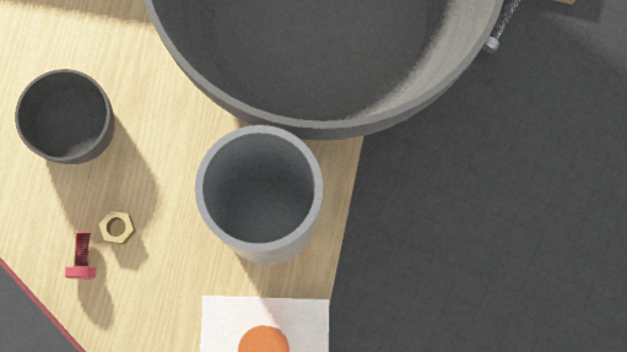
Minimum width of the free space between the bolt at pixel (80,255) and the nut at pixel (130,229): 0.7 cm
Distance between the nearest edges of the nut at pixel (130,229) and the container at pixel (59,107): 3.6 cm
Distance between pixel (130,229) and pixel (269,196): 9.1 cm
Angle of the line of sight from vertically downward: 11 deg
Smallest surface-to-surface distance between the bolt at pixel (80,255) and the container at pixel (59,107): 4.4 cm
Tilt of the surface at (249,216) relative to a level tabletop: 0 deg
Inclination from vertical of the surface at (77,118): 90 deg
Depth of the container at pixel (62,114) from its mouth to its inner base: 2.5 cm
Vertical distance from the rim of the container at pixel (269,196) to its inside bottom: 11.2 cm
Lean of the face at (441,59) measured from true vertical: 26 deg
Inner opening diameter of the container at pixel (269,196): 5.8 cm
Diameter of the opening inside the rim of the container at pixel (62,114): 5.5 cm
